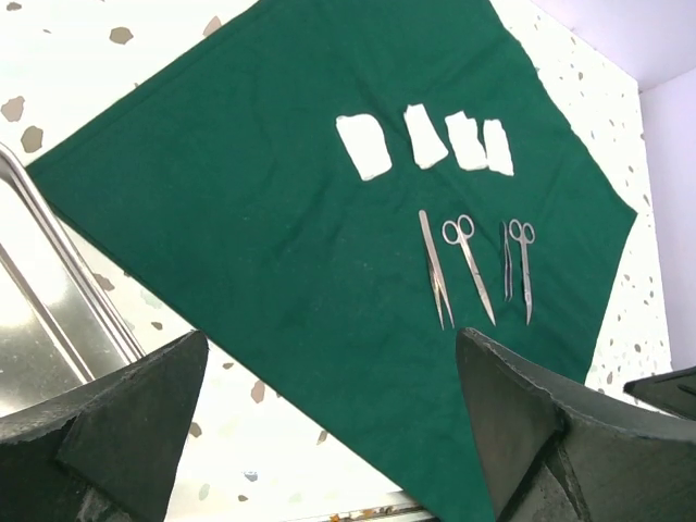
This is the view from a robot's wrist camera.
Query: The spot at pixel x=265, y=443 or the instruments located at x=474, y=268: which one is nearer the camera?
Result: the spot at pixel x=265, y=443
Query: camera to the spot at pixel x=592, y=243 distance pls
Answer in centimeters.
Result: approx. 64.7 centimeters
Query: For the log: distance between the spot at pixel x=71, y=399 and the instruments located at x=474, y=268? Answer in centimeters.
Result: approx. 45.9 centimeters
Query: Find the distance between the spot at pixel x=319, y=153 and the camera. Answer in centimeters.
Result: approx. 41.4 centimeters
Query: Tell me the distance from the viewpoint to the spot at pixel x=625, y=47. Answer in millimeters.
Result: approx. 775 millimeters
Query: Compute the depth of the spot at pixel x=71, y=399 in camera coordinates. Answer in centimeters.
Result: approx. 8.7 centimeters
